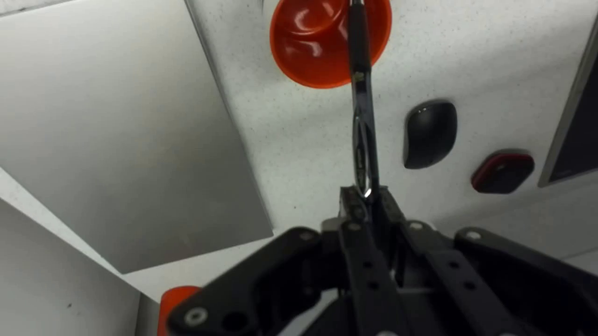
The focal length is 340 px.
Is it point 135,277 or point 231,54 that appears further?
point 135,277

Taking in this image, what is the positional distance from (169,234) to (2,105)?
0.232m

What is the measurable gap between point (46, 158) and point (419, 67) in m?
0.398

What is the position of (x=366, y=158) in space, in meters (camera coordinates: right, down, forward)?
(0.031, -0.005, 0.164)

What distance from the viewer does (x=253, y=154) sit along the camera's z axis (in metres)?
0.415

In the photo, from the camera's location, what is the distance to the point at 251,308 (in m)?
0.090

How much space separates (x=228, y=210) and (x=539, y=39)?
413mm

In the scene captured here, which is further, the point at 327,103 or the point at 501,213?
the point at 501,213

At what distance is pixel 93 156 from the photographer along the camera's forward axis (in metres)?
0.354

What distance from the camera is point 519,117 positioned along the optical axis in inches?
17.71

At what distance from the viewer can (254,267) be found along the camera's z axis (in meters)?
0.104

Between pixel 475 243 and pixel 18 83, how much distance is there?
0.360 m

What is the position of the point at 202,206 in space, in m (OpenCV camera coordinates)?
(-0.125, 0.047, 0.437)

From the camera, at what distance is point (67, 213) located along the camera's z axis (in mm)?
402

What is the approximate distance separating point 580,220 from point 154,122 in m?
0.790

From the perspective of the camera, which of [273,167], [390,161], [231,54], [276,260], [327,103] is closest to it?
[276,260]

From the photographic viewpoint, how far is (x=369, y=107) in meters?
0.164

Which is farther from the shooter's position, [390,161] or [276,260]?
[390,161]

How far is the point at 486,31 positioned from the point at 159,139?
0.356 metres

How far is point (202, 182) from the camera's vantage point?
1.334 ft

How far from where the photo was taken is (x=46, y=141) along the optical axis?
333 millimetres

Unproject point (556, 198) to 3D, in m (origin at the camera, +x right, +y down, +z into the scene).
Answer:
(0.451, 0.050, 0.605)

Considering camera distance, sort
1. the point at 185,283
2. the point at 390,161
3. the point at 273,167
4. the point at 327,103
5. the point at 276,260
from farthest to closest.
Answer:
the point at 185,283
the point at 390,161
the point at 273,167
the point at 327,103
the point at 276,260
